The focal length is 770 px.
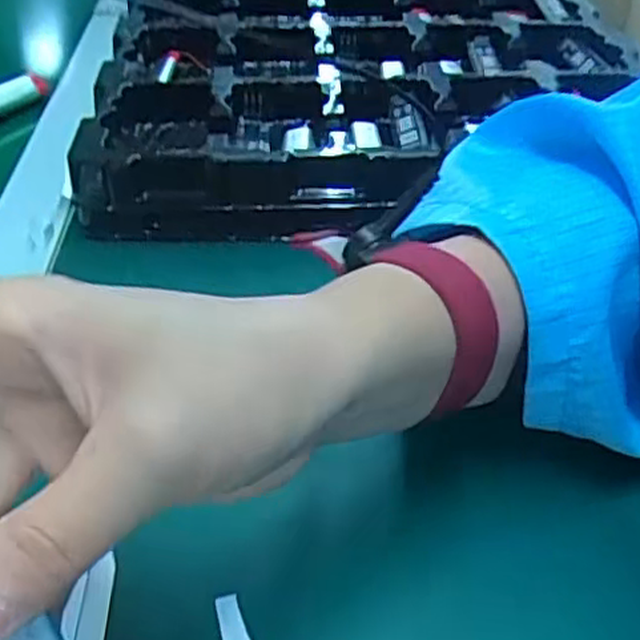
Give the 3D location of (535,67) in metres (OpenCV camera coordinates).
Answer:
(0.130, -0.152, 0.469)

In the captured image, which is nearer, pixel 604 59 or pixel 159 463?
pixel 159 463

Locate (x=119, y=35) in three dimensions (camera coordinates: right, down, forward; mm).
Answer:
(-131, -185, 507)

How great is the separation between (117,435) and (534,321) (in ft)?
0.454

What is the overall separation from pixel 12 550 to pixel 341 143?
0.293 m

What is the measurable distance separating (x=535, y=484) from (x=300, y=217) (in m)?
0.180

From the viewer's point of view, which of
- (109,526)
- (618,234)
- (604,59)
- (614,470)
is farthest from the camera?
(604,59)

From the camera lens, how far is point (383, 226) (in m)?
0.244

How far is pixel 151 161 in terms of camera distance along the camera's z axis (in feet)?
1.228

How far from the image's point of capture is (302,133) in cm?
42.4

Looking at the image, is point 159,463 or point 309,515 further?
point 309,515

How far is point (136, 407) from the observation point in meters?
0.163

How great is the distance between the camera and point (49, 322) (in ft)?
0.565

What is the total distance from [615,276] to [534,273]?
0.107 feet

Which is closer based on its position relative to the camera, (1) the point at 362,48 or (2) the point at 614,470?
(2) the point at 614,470

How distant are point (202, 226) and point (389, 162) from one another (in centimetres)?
9.9

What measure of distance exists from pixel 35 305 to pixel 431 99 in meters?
0.309

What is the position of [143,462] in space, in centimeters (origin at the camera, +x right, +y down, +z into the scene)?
(-3.6, 2.9, 15.7)

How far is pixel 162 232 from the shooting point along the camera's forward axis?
395mm

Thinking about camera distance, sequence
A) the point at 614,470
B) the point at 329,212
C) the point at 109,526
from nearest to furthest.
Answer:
the point at 109,526, the point at 614,470, the point at 329,212

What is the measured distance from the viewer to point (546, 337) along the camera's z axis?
24.6 cm

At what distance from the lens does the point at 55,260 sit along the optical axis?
39.6 centimetres

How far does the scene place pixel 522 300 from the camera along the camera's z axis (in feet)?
0.786
